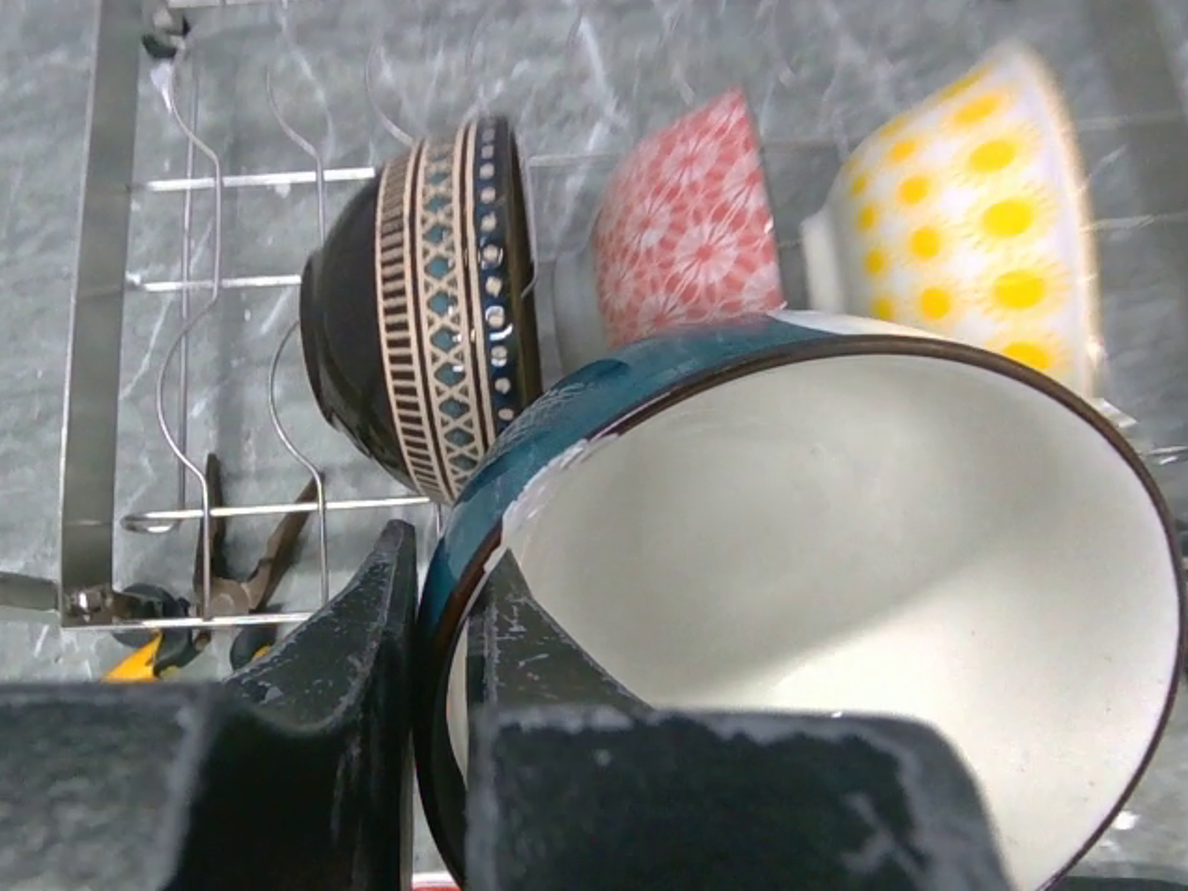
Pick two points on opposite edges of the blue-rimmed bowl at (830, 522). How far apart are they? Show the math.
Real size ≈ 10.7 cm
Edges: (425, 589), (1183, 605)
Size in the image = √((1183 − 425)² + (605 − 589)²) = 758 px
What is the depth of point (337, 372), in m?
0.205
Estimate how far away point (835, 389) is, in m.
0.130
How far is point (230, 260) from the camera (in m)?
0.341
